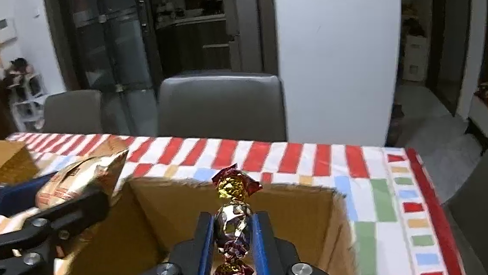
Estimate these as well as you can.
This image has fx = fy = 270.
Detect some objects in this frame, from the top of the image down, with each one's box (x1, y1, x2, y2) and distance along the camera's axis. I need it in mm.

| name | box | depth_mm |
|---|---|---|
| gray chair | [158, 71, 286, 142] | 714 |
| gray chair | [41, 90, 103, 134] | 785 |

